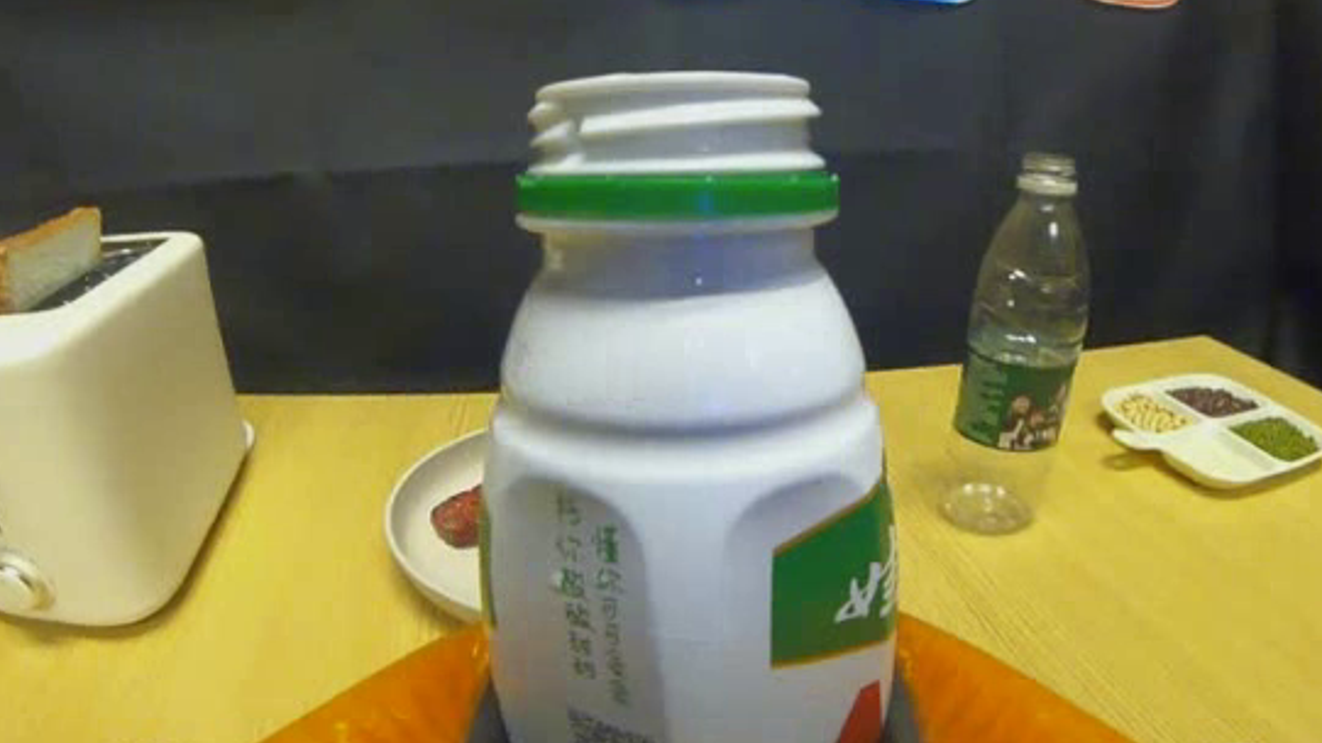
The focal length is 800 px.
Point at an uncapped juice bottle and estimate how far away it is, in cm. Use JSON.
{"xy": [685, 538], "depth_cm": 8.0}
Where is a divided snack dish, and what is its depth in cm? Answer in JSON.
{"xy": [1218, 431], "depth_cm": 48.1}
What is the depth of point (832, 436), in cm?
8.7
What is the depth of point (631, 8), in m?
0.616
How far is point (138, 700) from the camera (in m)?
0.227
